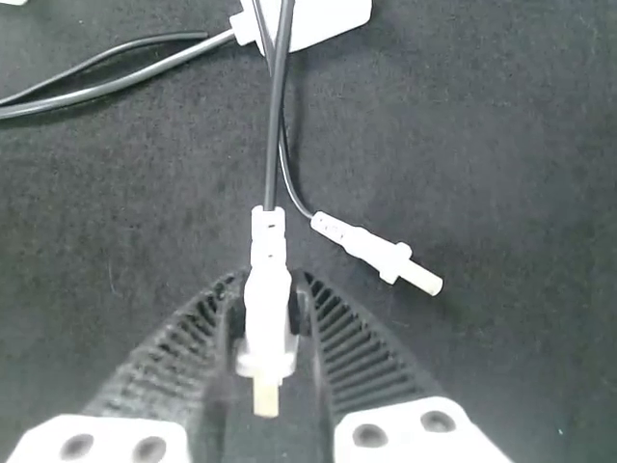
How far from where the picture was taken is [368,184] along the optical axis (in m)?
0.17

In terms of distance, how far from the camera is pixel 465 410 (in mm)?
160

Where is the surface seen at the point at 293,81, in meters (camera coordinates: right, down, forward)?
(-0.004, -0.061, 0.185)

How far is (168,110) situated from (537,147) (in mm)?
151

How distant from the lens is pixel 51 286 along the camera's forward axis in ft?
0.60

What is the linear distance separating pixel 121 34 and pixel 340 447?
0.636 ft

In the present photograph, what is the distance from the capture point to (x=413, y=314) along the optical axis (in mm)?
166

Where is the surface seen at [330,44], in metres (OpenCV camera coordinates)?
(0.011, -0.076, 0.185)

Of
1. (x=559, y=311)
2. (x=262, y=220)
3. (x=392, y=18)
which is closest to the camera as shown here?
(x=262, y=220)

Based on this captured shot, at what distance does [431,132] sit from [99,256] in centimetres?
14.4

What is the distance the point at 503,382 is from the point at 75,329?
0.17m

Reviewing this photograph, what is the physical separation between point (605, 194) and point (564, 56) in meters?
0.06

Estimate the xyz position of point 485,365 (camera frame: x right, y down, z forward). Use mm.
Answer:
(67, 51, 161)

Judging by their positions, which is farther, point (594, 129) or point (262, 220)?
point (594, 129)

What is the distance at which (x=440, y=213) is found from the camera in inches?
6.72

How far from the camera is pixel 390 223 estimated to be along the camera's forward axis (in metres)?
0.17

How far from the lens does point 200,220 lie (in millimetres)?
180

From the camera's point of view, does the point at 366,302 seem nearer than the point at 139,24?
Yes

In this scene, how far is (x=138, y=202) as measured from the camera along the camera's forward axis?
18.4 cm

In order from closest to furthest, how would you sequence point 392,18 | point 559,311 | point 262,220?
point 262,220 → point 559,311 → point 392,18

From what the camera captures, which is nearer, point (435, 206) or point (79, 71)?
point (435, 206)

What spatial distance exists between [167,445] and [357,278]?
0.356 feet

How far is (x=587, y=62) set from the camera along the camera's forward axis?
0.568ft
